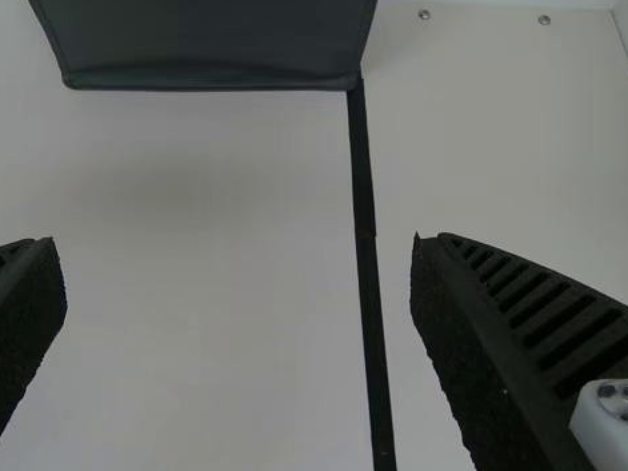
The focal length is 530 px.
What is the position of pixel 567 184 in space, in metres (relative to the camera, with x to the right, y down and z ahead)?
(0.244, -0.049, 0.522)

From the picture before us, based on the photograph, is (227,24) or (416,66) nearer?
(227,24)

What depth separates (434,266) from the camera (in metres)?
0.10

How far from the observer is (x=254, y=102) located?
52.0 centimetres

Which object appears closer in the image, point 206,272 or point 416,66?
point 206,272

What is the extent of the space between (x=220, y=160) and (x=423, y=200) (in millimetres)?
194

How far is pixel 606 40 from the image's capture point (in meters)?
0.60

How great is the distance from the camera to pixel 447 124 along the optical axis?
53.4 cm

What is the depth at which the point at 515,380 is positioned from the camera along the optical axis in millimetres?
76

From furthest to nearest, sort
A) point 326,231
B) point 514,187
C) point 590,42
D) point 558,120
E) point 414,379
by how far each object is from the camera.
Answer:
point 590,42, point 558,120, point 514,187, point 326,231, point 414,379

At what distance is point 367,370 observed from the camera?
0.43 metres

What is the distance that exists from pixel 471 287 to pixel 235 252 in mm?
372

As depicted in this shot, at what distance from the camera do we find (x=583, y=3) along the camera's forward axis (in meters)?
0.62

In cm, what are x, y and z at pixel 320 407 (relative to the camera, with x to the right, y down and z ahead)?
(0.5, 13.4, 41.4)

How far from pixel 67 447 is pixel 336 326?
22.6 centimetres

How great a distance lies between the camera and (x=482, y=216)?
0.50m

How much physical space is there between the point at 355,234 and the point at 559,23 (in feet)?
1.21

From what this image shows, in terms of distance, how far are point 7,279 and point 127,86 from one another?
0.46 meters

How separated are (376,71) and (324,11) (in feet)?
0.41

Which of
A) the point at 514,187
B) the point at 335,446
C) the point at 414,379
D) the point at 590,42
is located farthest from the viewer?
the point at 590,42

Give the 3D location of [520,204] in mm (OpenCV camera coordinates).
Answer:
(194, -29, 507)

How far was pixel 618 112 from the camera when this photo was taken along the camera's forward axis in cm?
56.5

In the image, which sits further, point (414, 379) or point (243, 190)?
point (243, 190)
